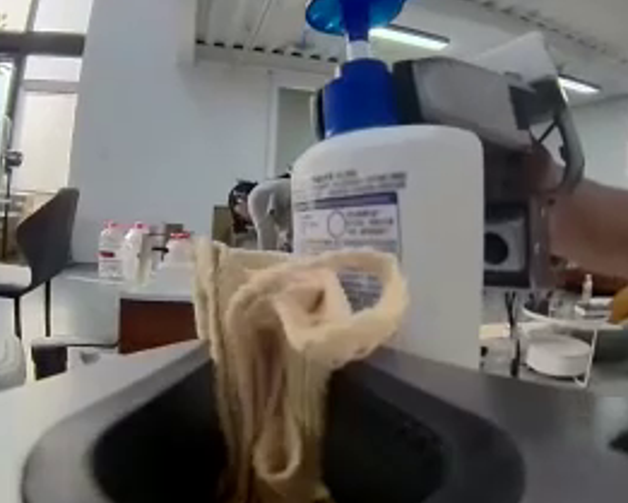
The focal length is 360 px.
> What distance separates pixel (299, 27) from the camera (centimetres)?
322.9 centimetres
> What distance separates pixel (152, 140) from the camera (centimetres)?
364.0 centimetres
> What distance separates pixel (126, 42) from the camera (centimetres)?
328.8 centimetres
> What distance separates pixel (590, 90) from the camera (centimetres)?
370.2 centimetres
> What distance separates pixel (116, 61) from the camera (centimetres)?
330.1 centimetres
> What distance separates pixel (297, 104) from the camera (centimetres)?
421.8 centimetres
